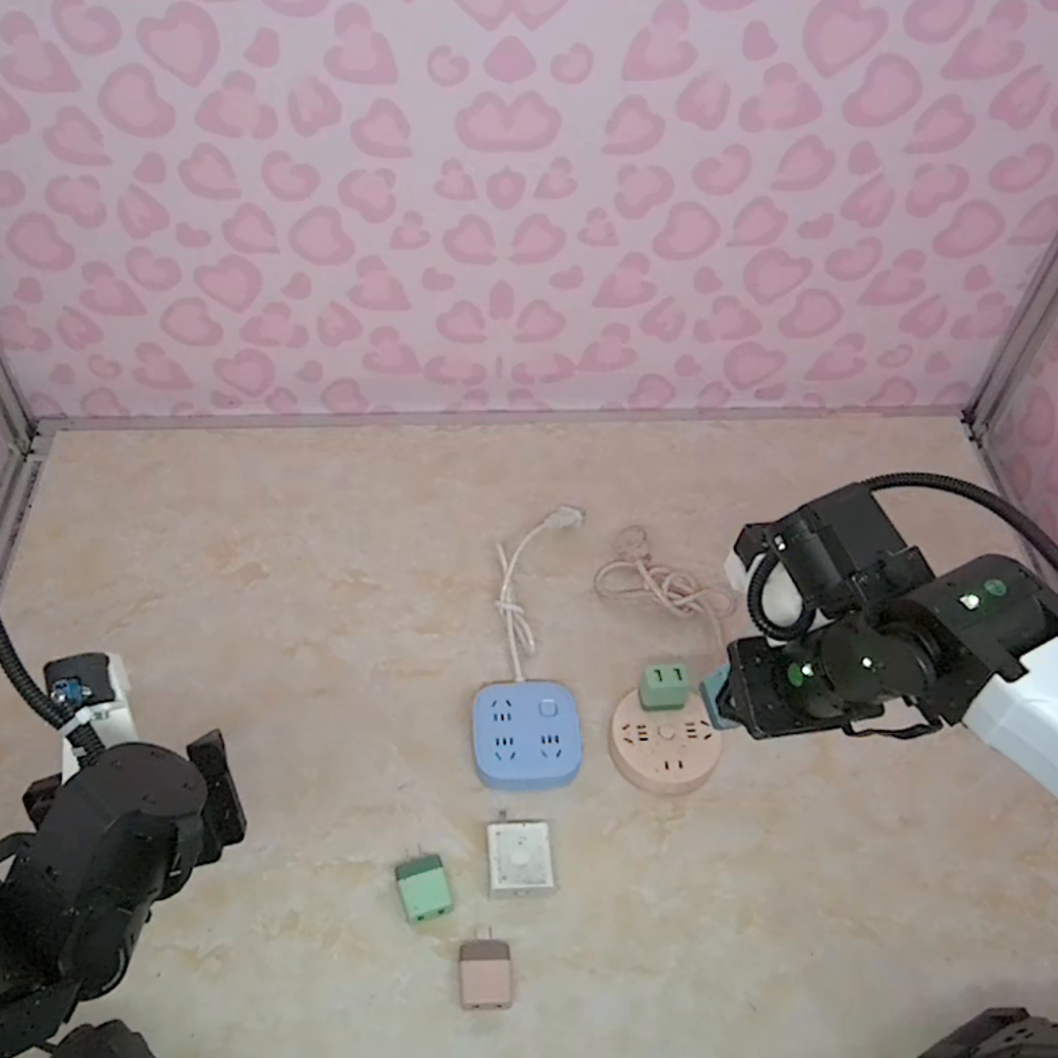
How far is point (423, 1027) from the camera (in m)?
0.808
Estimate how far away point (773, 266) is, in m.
1.110
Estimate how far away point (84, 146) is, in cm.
99.2
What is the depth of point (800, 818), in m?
0.916
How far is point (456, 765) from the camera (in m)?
0.946
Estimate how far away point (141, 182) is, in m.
1.026
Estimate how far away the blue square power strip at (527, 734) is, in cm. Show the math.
Edges: (527, 679), (527, 790)
True span ≈ 10.2 cm
Span in pixels = 790 − 679 = 111 px
Focal length ≈ 1010 px
Distance = focal length × true span / span in pixels = 1010 × 10.2 / 111 = 92.8 cm
